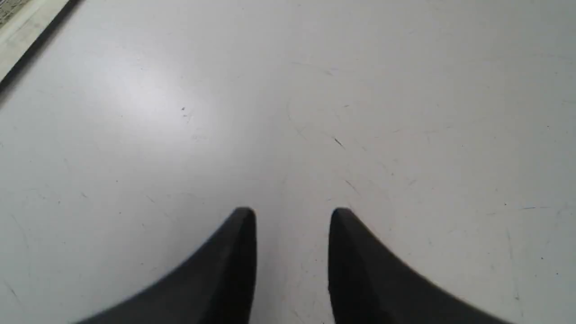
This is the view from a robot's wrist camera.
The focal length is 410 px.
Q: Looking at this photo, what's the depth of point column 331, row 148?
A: Roughly 11.3 in
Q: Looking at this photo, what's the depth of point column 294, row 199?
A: Roughly 11.0 in
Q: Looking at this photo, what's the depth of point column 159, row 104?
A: Roughly 12.4 in
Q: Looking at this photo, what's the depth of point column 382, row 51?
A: Roughly 12.1 in
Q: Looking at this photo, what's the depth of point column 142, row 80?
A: Roughly 12.7 in
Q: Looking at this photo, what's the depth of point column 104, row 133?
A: Roughly 12.3 in
